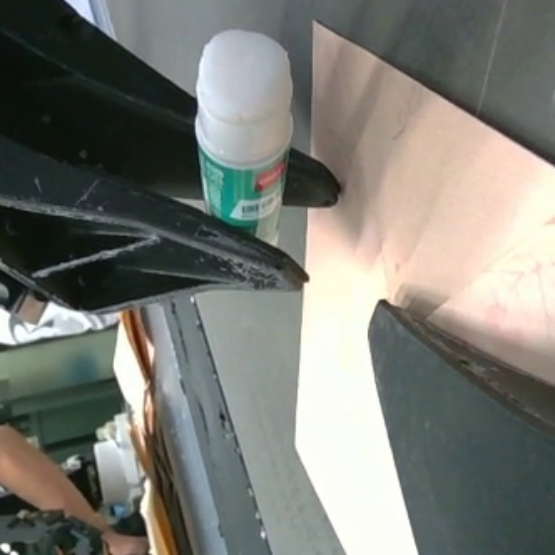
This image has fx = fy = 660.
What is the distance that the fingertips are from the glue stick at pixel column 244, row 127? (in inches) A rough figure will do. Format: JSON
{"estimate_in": 2}
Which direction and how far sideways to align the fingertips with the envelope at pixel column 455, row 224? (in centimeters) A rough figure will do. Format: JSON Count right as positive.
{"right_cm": 5}
